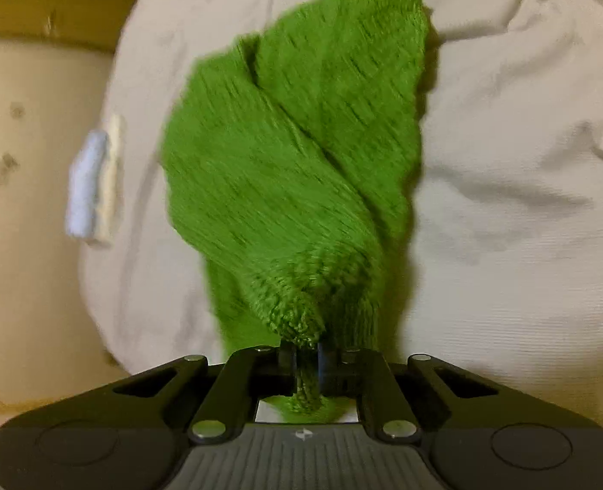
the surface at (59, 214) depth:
142.2 centimetres
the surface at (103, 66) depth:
151.8 centimetres
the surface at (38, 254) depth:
132.2 centimetres
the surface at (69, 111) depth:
141.5 centimetres
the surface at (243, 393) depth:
6.9 centimetres
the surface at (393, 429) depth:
5.3 centimetres
